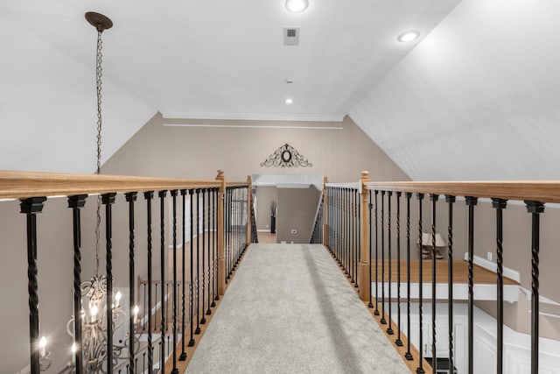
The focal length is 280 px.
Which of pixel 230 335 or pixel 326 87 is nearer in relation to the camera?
pixel 230 335

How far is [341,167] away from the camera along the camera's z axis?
5.76 metres

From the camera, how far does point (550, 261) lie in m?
3.59

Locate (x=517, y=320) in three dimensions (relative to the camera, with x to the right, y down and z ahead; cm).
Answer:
(355, 199, 415)

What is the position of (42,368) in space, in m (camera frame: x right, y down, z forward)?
(-3.75, 2.86, 4.38)

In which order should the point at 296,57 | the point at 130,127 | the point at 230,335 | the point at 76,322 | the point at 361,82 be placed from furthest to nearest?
the point at 130,127 → the point at 361,82 → the point at 296,57 → the point at 230,335 → the point at 76,322

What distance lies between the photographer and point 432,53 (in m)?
2.95

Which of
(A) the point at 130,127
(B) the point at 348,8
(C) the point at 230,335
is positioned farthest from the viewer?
(A) the point at 130,127

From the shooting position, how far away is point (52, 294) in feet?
15.9

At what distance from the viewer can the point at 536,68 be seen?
2262 mm

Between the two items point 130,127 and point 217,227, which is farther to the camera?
point 130,127

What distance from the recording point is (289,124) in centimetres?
573

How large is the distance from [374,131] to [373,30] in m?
2.81

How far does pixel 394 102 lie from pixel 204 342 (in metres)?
3.98

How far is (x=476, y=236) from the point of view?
494cm

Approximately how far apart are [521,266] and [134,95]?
6633mm

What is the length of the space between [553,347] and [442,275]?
1.49 m

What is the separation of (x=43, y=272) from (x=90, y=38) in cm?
397

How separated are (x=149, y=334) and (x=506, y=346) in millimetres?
5250

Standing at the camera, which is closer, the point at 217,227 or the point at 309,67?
the point at 217,227

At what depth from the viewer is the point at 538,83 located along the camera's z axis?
7.70 ft

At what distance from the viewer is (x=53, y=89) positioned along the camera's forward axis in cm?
343

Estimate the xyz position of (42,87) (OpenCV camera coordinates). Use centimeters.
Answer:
(-280, -118, 327)
